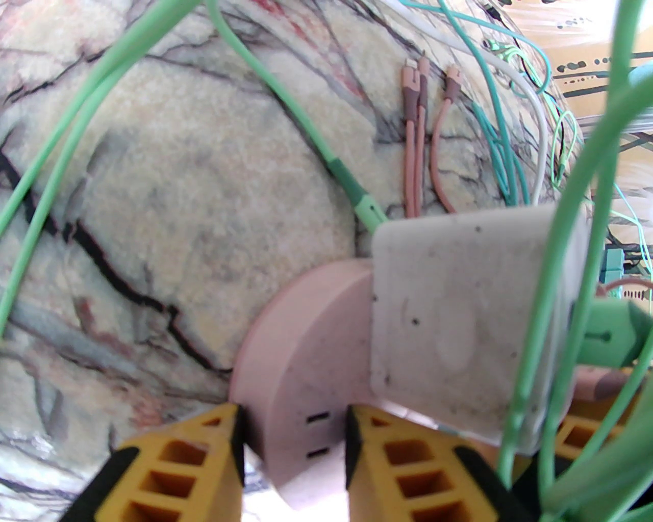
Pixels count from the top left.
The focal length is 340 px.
Could you check which is nearer to the camera, point [250, 251] or point [25, 180]?
Point [25, 180].
Work out how far point [200, 87] is from the camera's viewpoint. Roughly is fine.
10 centimetres.
Find the distance between point [23, 362] and the camera. Roughly is fine.
7 centimetres.
Nearer to camera: point [353, 112], or point [462, 130]?
Point [353, 112].
Give me the depth of point [184, 109]. Roughly is fine.
10 centimetres.
